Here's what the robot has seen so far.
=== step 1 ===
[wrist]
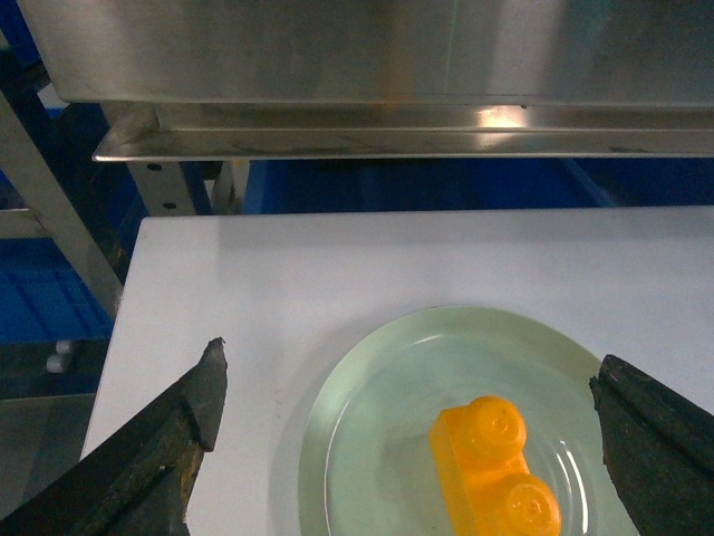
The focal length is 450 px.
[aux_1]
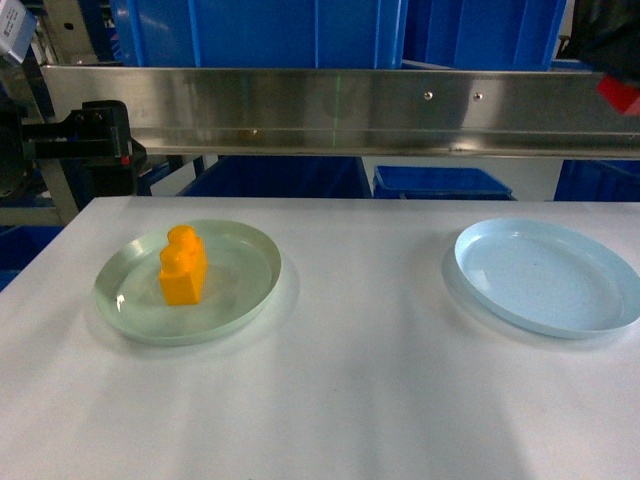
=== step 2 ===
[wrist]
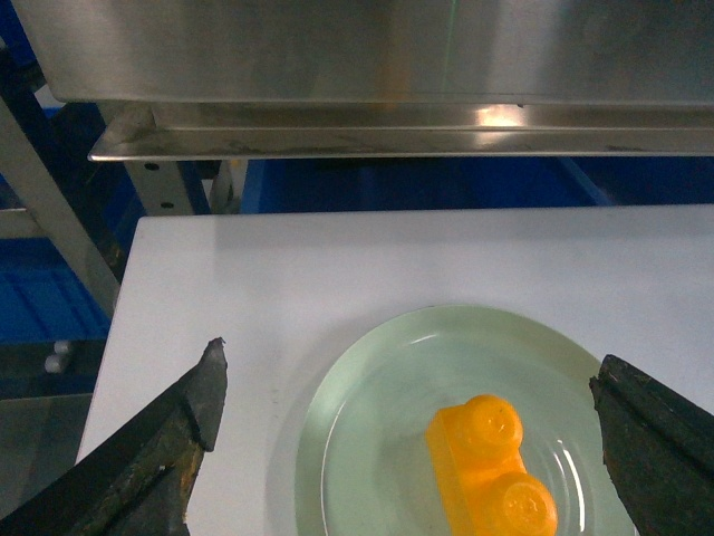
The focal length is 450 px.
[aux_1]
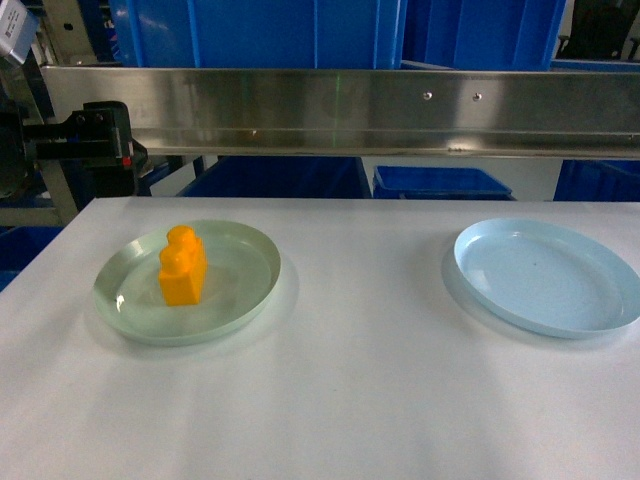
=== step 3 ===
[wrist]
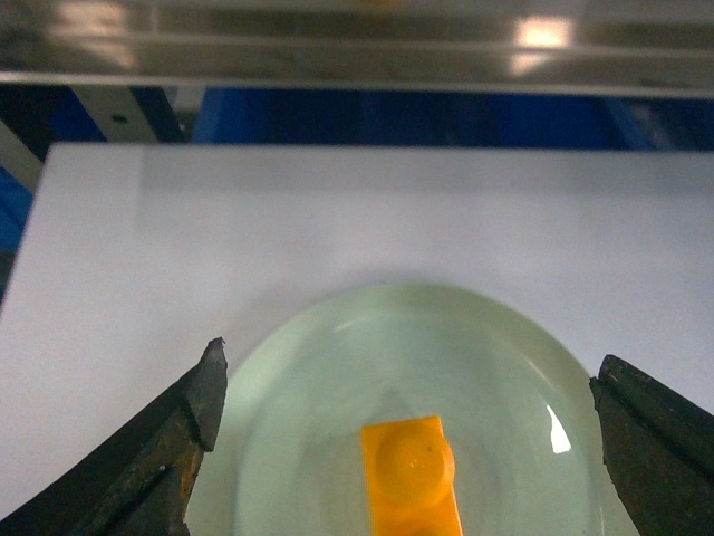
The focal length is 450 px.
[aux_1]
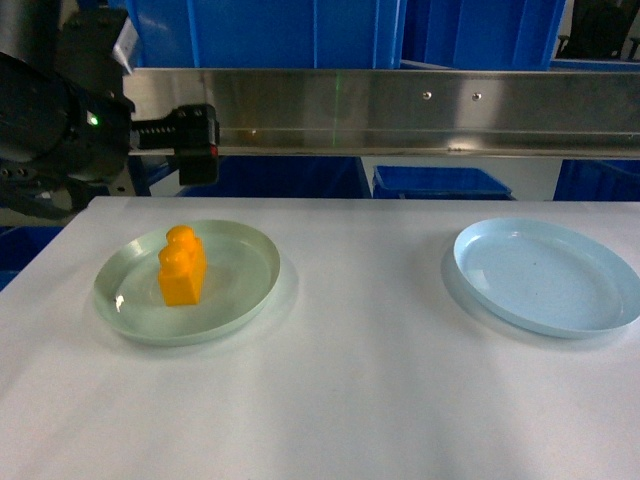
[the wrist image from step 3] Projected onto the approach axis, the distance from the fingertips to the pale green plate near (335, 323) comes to 0.100 metres.
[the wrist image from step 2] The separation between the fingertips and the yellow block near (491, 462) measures 0.100 metres.
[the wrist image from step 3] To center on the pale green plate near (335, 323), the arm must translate left.
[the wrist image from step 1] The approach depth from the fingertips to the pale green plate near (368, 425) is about 0.086 metres.
